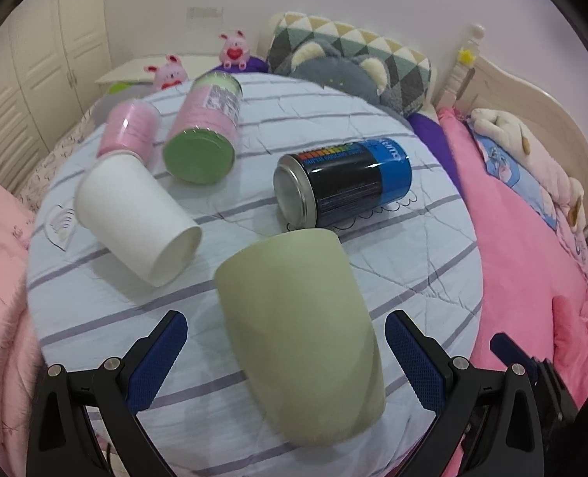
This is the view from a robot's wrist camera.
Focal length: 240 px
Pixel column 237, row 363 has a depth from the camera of 0.138 metres.
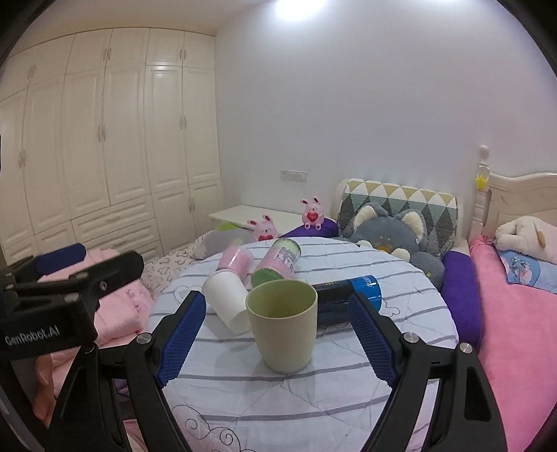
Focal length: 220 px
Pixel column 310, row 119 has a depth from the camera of 1.362 metres.
